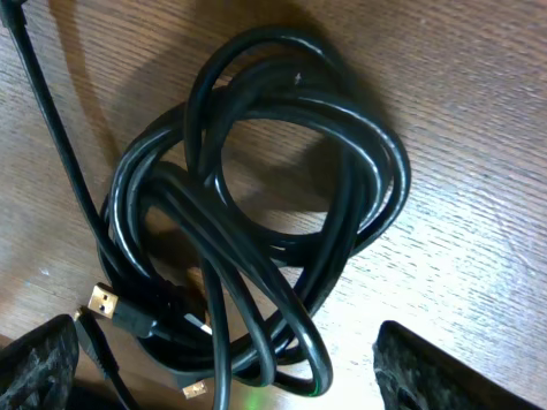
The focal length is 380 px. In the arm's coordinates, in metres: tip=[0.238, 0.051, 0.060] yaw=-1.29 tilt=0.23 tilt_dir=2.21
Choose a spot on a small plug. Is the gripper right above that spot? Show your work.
Small plug: at (104, 302)
Going straight down, the gripper lands at: (242, 295)
Offset right in the image ≈ -0.067 m
Offset up in the image ≈ -0.041 m
Image right, in the arm's axes = (cos(yaw), sin(yaw)) = (cos(-1.29), sin(-1.29)) = (0.277, -0.961)
Image up, in the arm's axes = (-sin(yaw), cos(yaw)) = (0.961, 0.277)
Move = offset right × image right + offset up × image up = -0.067 × (0.277, -0.961) + (-0.041) × (0.961, 0.277) = (-0.058, 0.053) m
Goal = tip + move = (0.238, 0.051) + (-0.058, 0.053) = (0.180, 0.104) m
Distance to move = √((-0.058)² + 0.053²) = 0.079 m
Lined up (within 0.02 m)? 0.079 ≥ 0.02, so no
